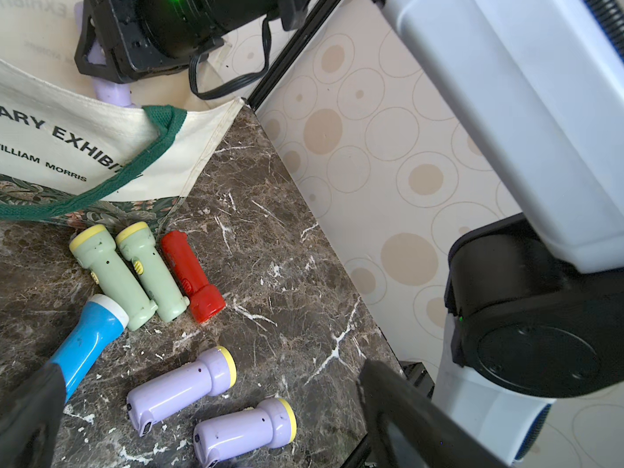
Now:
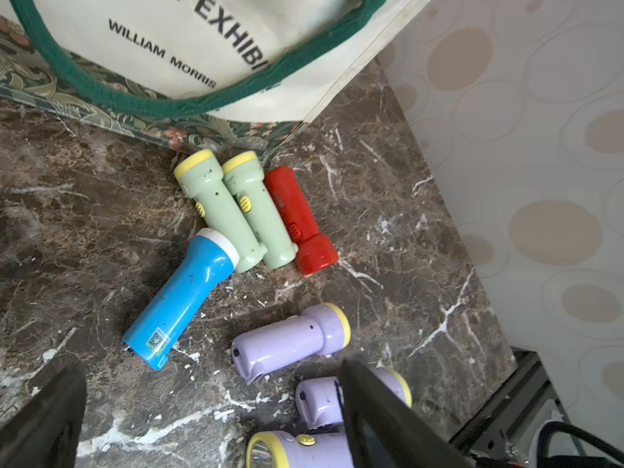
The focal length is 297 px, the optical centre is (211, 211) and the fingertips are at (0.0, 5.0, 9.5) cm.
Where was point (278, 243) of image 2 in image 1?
[168, 298]
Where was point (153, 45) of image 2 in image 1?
[28, 155]
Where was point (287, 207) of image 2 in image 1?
[178, 266]
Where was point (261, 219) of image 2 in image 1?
[151, 280]
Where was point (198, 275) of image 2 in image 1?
[87, 338]
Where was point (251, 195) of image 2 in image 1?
[143, 259]
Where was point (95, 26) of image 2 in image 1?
out of view
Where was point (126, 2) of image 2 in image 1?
out of view
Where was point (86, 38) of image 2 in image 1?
out of view
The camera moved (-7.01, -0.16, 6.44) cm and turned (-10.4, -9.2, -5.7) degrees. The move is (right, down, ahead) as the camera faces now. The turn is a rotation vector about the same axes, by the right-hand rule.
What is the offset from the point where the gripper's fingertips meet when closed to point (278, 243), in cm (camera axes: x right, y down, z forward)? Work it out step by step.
In image 1: (168, 298)
Lens distortion: small
With the camera's turn undone = (168, 298) rotated by (10.4, 9.2, 5.7) degrees = (211, 239)
Disparity in x = 211 − 278 = -67 px
Pixels from centre = 211 − 211 = 0 px
Depth = (focal length × move right − pixels from centre × move ahead) / disparity = (297 × (-7.01) − 0 × 6.44) / (-67) = (-2081.97 − 0) / (-67) = -2081.97 / (-67) = 31.1 cm
Right of the camera ≈ 7.1 cm
Down from the camera ≈ 3.1 cm
From the fingertips = (right, down, depth) − fingertips = (7.1, 3.1, 31.1) − (0.0, 5.0, 9.5) = (7.1, -1.9, 21.6) cm
Is that point where the fingertips would close? no
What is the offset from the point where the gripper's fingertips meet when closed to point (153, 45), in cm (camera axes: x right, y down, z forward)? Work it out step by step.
In image 1: (28, 155)
Lens distortion: small
With the camera's turn undone = (28, 155) rotated by (10.4, 9.2, 5.7) degrees = (89, 88)
Disparity in x = 89 − 153 = -64 px
Pixels from centre = 89 − 211 = -122 px
Depth = (focal length × move right − pixels from centre × move ahead) / disparity = (297 × (-7.01) − (-122) × 6.44) / (-64) = (-2081.97 − (-785.68)) / (-64) = -1296.29 / (-64) = 20.3 cm
Right of the camera ≈ -3.9 cm
Down from the camera ≈ -10.7 cm
From the fingertips = (right, down, depth) − fingertips = (-3.9, -10.7, 20.3) − (0.0, 5.0, 9.5) = (-3.9, -15.7, 10.8) cm
Is that point where the fingertips would close? no
